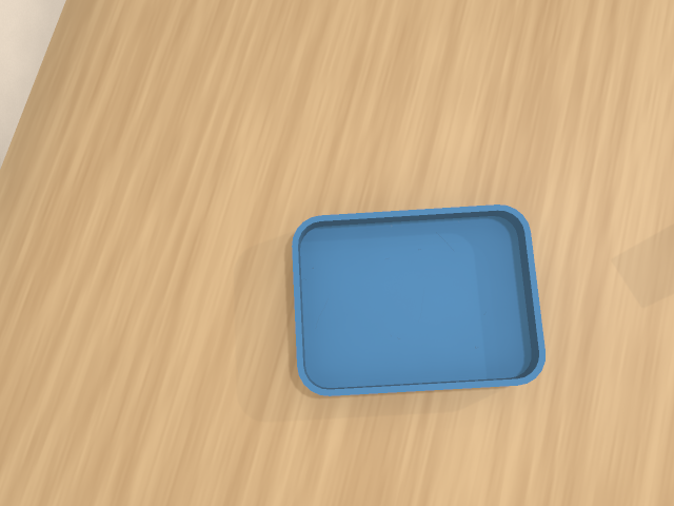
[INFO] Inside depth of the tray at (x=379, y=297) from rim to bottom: 0.011 m
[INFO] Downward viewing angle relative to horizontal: 80 deg
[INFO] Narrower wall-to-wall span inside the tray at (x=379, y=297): 0.080 m
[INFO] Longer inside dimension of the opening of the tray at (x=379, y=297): 0.110 m
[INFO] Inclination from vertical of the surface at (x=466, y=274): 90 deg
